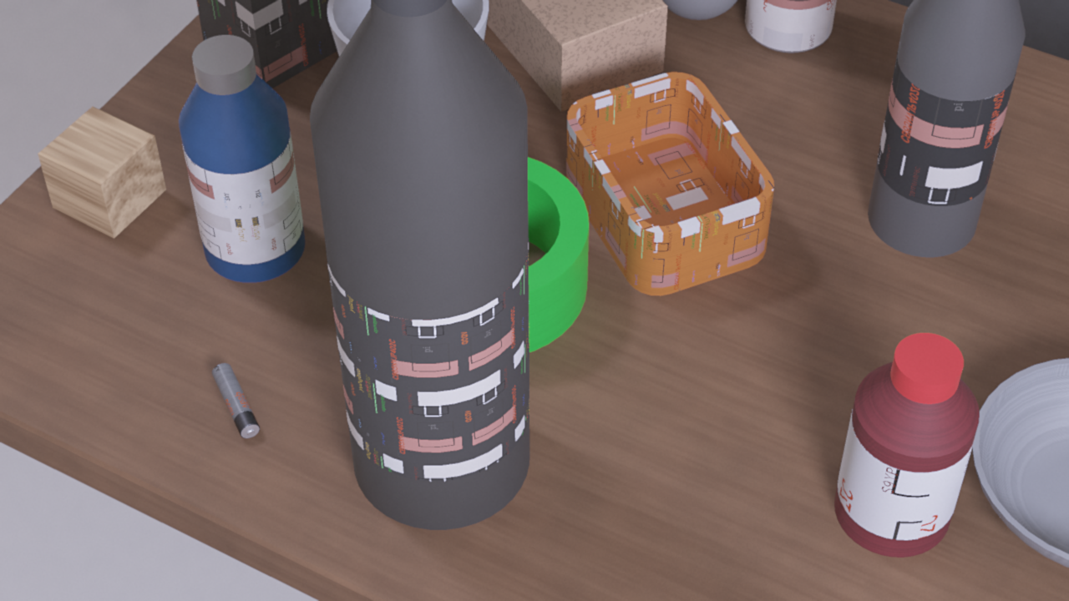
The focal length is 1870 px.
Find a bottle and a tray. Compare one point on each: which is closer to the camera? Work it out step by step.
Bottle: at (240, 165), depth ≈ 94.1 cm
Tray: at (668, 183), depth ≈ 105.1 cm
Compare the depths: 94.1 < 105.1
Closer to the camera: bottle
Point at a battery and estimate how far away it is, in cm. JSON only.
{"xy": [235, 401], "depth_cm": 93.9}
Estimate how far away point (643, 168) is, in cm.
105.9
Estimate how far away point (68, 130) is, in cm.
102.1
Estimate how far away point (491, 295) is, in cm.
78.8
